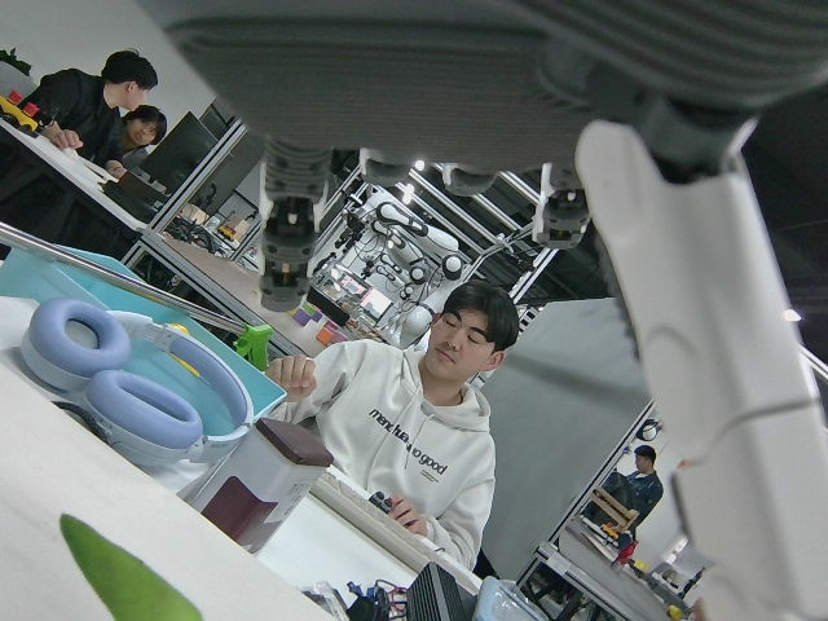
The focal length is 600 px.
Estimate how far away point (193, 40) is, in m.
0.078
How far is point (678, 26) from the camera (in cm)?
6.2
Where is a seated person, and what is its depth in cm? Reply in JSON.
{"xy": [414, 428], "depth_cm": 134.2}
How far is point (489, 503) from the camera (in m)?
1.401
